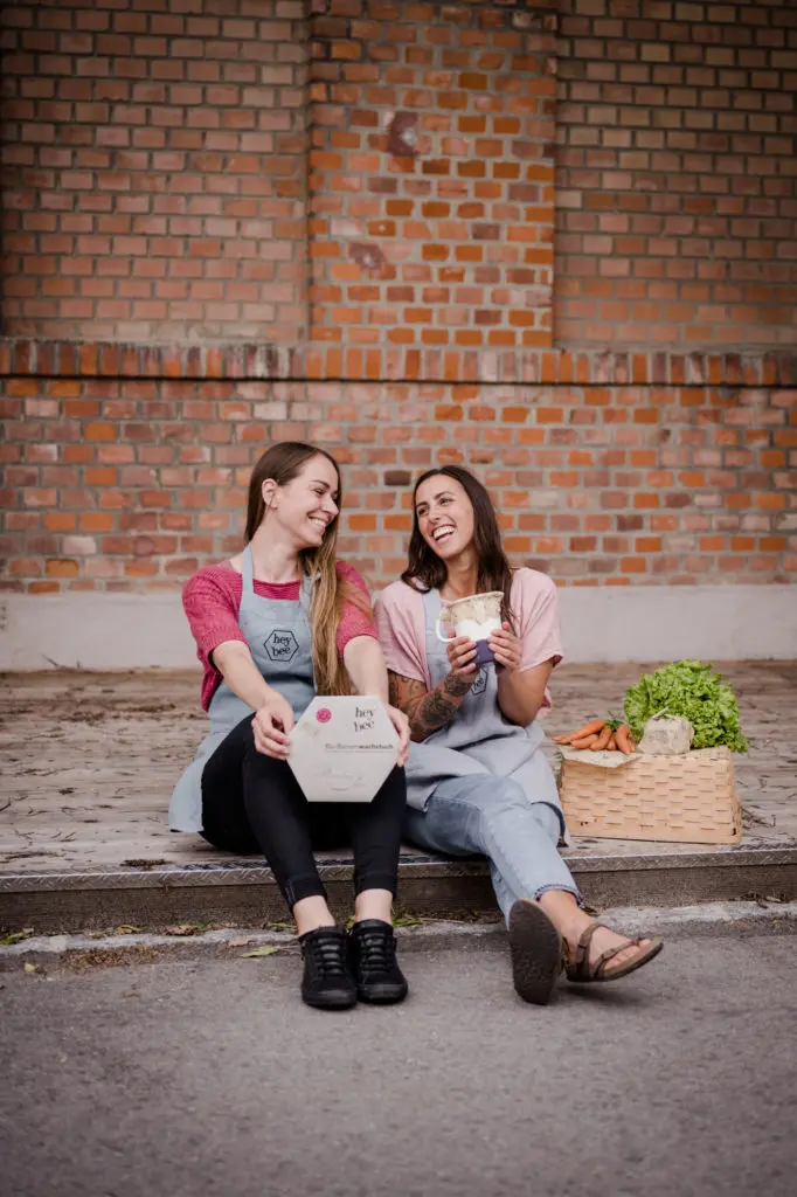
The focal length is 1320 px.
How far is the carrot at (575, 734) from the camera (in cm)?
368.8
